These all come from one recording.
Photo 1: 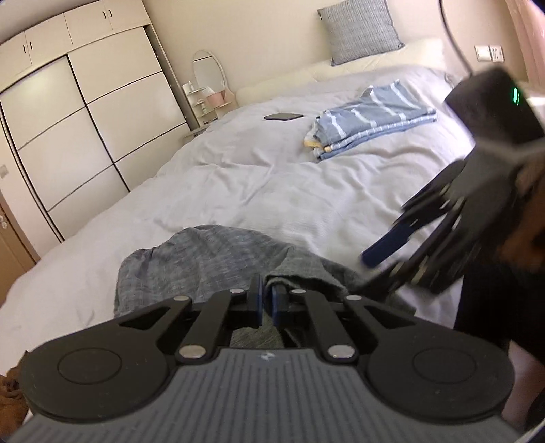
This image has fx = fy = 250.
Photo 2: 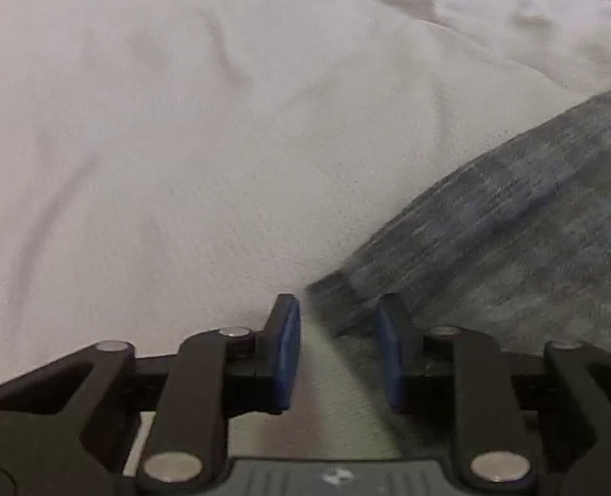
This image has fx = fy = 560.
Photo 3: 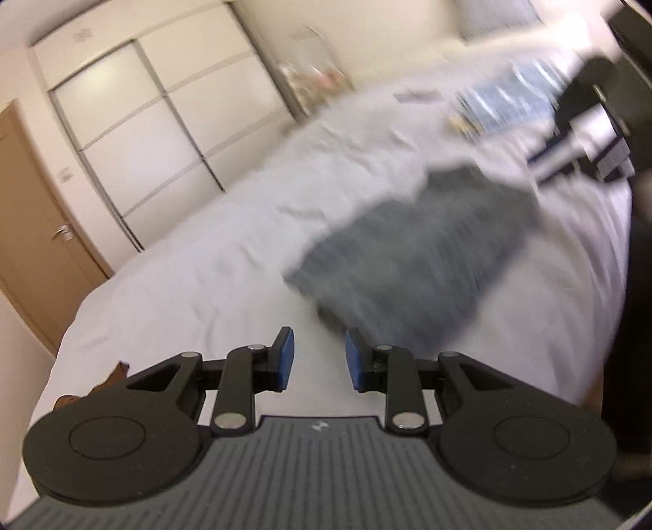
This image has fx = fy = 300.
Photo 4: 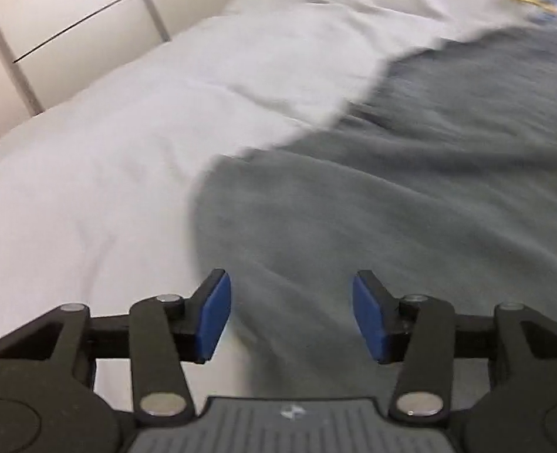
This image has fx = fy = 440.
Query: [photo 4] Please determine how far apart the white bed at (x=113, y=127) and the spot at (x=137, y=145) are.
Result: It comes to 12.7 centimetres.
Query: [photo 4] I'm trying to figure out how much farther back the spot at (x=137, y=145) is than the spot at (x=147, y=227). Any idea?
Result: The spot at (x=137, y=145) is farther by 19.8 centimetres.
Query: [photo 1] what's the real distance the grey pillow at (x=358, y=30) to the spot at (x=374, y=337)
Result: I'd say 138.7 centimetres.
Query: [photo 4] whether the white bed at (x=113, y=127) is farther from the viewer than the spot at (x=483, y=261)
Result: yes
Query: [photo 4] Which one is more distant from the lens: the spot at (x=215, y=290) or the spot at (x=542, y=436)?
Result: The spot at (x=215, y=290) lies farther out.
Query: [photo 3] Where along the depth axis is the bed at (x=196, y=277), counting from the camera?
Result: Roughly 60.9 centimetres.
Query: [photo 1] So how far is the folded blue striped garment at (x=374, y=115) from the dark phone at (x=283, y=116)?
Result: Around 38.1 centimetres, point to point.
